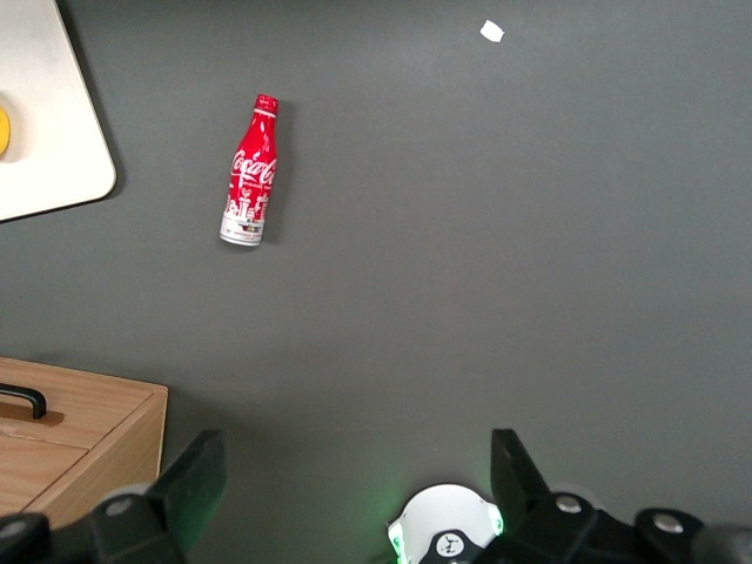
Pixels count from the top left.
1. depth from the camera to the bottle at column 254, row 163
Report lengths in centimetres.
56.5 cm
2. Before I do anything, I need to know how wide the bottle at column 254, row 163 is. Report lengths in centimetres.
5.4 cm
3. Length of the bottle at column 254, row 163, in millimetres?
191 mm
